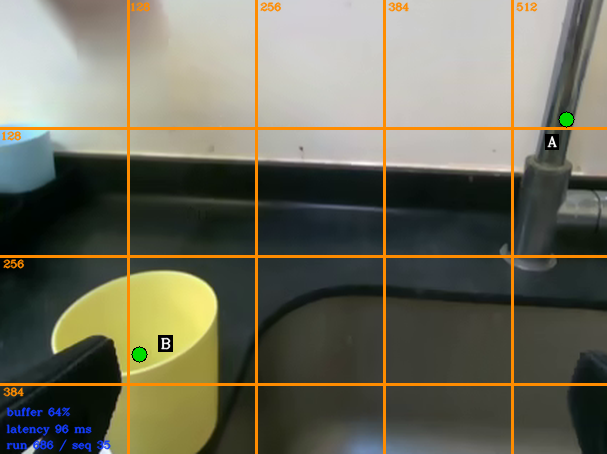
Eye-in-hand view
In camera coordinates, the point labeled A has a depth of 36 cm.
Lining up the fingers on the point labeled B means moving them 12 cm left and 12 cm down.
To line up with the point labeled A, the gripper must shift right.
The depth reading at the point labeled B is 26 cm.
